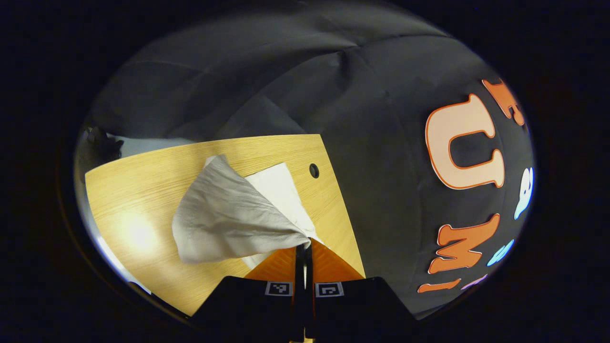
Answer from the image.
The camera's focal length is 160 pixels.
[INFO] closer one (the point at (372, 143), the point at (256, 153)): point at (256, 153)
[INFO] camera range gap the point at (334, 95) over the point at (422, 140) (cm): 10.0
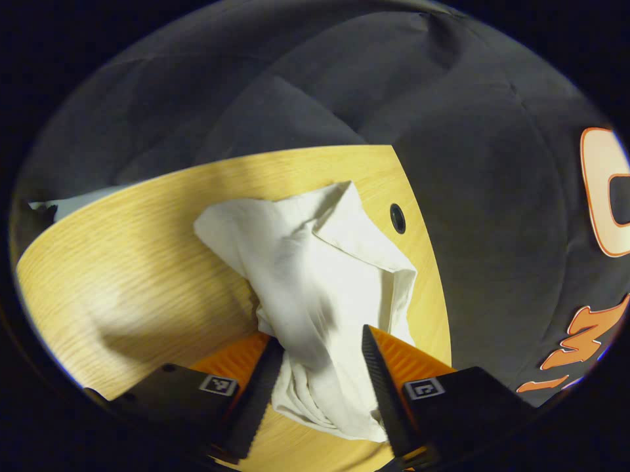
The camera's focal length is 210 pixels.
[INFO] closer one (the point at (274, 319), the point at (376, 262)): point at (274, 319)
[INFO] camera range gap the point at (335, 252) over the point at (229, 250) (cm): 6.4
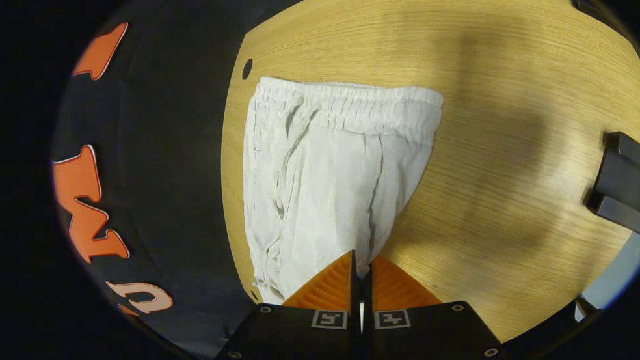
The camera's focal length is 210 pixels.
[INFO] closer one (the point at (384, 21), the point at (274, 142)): point at (384, 21)
